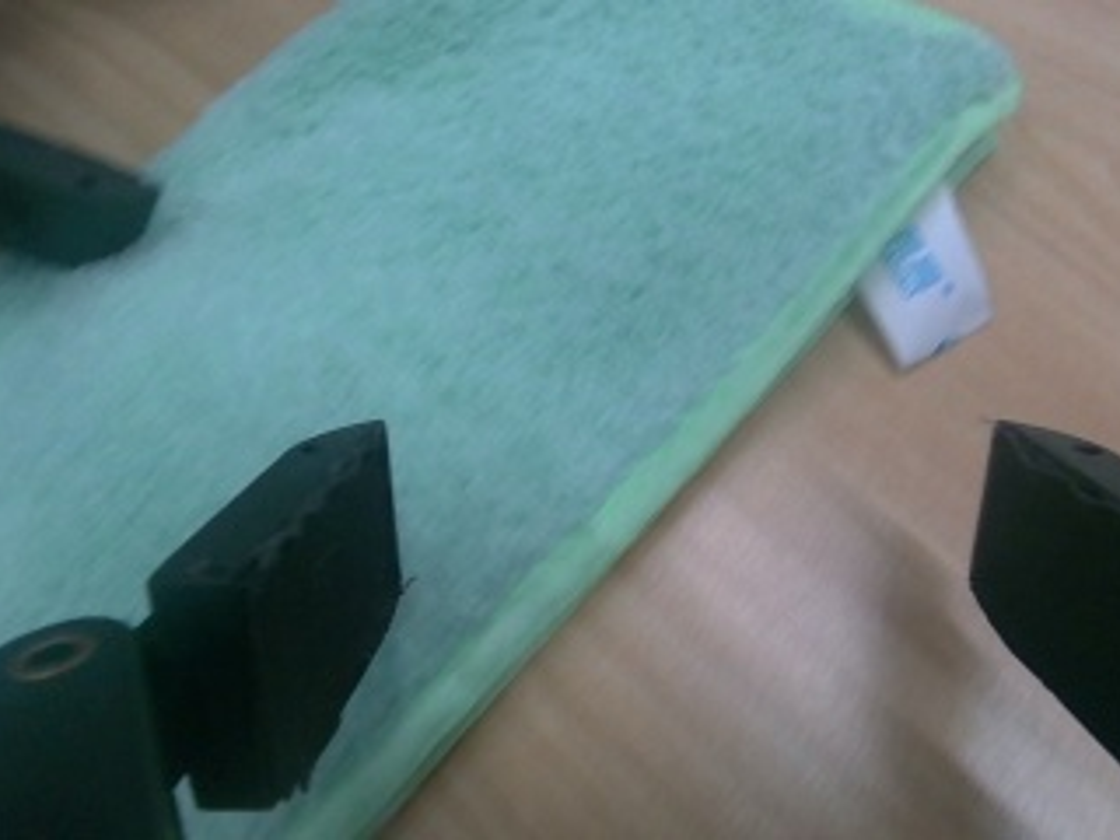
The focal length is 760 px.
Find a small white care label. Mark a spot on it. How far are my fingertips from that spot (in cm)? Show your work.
Where the fingertips would meet: pixel (677, 478), depth ≈ 11.2 cm
Small white care label: pixel (925, 295), depth ≈ 13.1 cm
Forward = object depth - fingertip depth = 13.1 - 11.2 = 1.9 cm
Right of the fingertips ≈ 4.4 cm
Down from the fingertips ≈ -3.0 cm
Straight-line distance = √(forward² + right² + down²) = √(1.9² + 4.4² + (-3.0)²) = 5.7 cm
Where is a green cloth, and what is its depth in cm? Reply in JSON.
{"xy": [530, 215], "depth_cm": 14.1}
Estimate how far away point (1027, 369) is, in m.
0.130
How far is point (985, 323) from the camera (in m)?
0.134
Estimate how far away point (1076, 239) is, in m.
0.141
